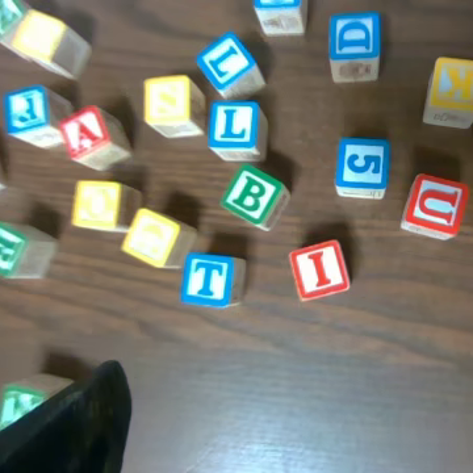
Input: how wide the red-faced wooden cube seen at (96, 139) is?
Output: Approx. 1.5 in.
